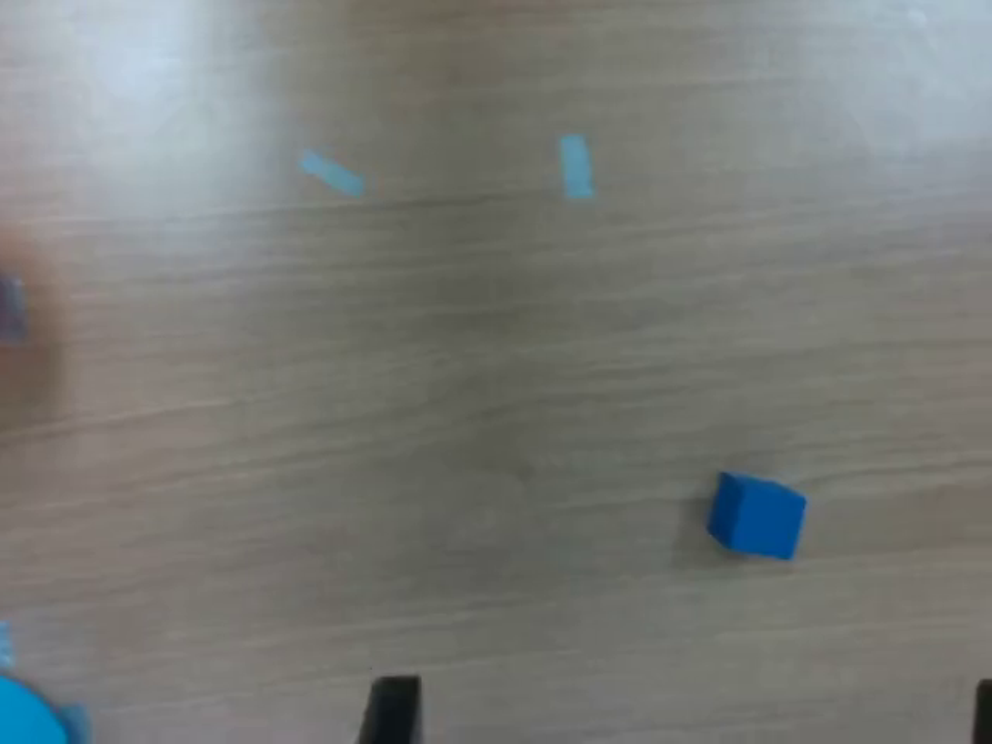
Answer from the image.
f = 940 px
Side to side, the width of the blue cube near (755, 518) is about 3 centimeters.
